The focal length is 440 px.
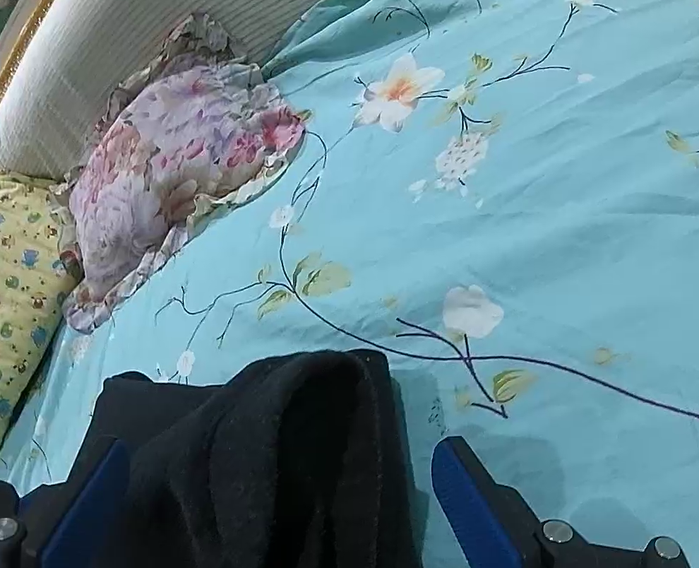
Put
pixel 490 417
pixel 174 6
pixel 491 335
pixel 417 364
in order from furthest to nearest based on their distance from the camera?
pixel 174 6
pixel 417 364
pixel 491 335
pixel 490 417

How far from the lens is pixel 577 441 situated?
0.135 m

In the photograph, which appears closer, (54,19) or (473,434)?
(473,434)

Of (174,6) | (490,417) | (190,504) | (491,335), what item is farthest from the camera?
(174,6)

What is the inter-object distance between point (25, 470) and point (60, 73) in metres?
0.607

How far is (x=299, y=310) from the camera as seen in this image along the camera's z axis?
296 mm

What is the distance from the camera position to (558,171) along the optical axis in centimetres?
21.5

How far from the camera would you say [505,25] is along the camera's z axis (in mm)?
335

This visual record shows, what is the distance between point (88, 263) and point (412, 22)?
57.4 centimetres

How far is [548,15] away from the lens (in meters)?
0.291

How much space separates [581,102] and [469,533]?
0.250 m

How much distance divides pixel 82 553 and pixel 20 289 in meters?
0.705

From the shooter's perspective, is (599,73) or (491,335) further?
(599,73)

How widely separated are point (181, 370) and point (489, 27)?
43.7cm

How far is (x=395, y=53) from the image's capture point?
440mm

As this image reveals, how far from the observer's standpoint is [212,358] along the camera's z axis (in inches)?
13.25

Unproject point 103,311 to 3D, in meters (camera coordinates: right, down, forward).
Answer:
(-0.359, 0.035, 0.565)

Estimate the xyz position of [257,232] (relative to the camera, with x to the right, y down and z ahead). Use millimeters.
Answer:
(-89, -52, 418)

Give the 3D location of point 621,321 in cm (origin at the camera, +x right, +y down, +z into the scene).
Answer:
(10.9, 1.2, 14.7)

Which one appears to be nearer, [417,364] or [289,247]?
[417,364]

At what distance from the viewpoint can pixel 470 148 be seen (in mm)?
286

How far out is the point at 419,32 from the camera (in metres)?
0.440

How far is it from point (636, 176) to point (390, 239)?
0.162m
